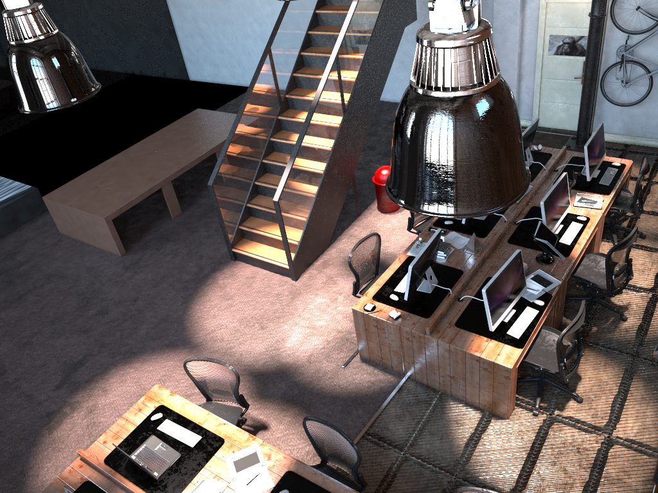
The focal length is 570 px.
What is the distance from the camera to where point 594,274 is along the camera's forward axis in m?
6.29

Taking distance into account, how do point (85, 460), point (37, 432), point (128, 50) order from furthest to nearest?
point (128, 50), point (37, 432), point (85, 460)

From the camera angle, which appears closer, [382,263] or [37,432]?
[37,432]

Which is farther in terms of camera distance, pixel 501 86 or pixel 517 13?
pixel 517 13

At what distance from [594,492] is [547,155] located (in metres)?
4.69

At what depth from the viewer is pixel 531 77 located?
9.86 meters

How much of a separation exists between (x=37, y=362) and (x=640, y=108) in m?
9.50

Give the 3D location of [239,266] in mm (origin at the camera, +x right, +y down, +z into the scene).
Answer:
(-1282, 290, 8153)

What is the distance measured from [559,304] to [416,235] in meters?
2.53

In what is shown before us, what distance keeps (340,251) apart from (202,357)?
3280 millimetres

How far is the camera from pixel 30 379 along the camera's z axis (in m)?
6.91

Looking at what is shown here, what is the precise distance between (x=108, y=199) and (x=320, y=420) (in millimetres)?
5884

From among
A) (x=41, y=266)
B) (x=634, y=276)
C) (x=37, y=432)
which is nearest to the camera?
(x=37, y=432)

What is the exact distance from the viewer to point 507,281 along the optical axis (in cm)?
539

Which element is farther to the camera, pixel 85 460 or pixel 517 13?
pixel 517 13

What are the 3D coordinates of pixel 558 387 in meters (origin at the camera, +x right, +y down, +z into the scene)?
(2.26, 1.39, 5.61)

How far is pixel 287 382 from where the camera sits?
627 cm

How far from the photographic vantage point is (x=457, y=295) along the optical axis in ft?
19.3

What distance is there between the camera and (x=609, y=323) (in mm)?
6287

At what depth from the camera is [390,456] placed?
17.6 feet

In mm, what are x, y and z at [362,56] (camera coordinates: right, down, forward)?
(463, -2606, 7822)

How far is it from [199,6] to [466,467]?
1246cm

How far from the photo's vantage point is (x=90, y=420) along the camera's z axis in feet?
20.5
